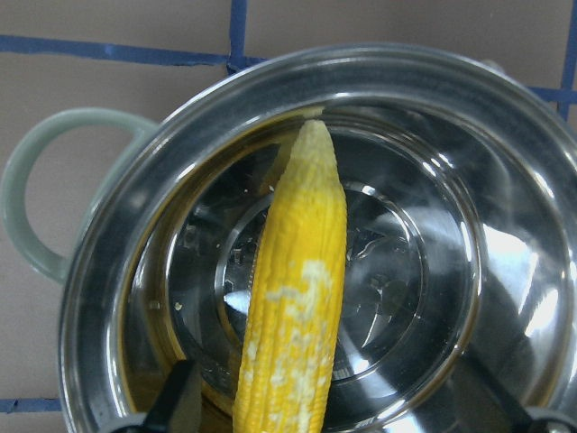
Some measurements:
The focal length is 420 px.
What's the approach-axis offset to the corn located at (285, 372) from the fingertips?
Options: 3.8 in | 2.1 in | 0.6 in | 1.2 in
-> 2.1 in
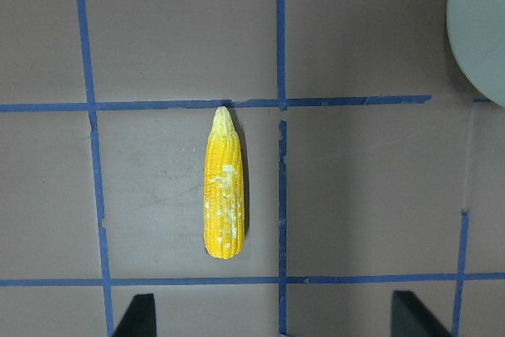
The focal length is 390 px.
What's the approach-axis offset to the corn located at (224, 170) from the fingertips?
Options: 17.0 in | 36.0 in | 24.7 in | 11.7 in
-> 11.7 in
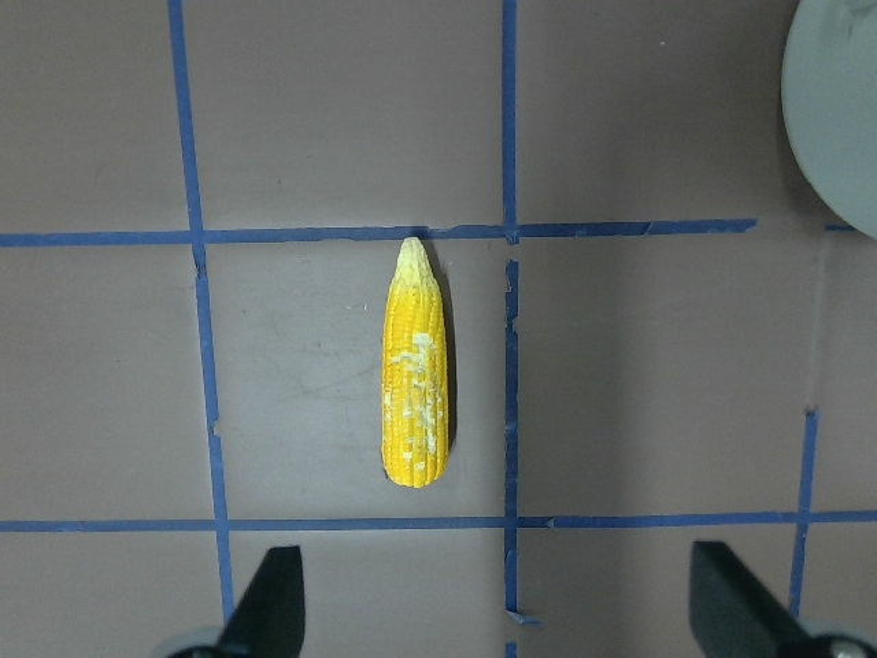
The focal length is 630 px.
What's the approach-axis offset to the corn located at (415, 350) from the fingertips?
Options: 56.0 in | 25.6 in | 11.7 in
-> 11.7 in
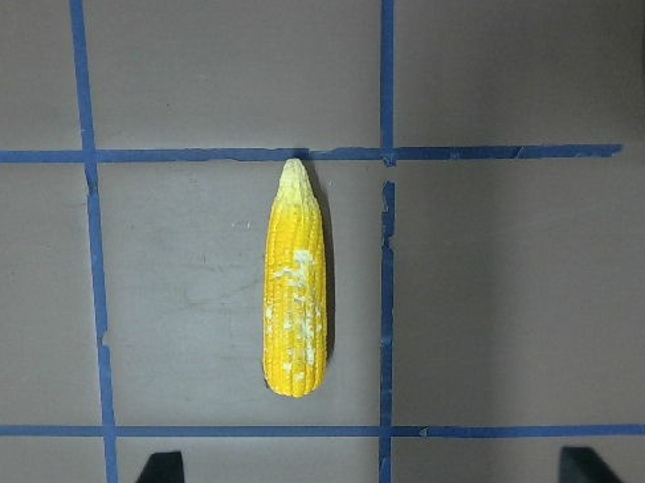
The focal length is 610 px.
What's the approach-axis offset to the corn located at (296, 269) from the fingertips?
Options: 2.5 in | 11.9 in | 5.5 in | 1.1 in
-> 11.9 in
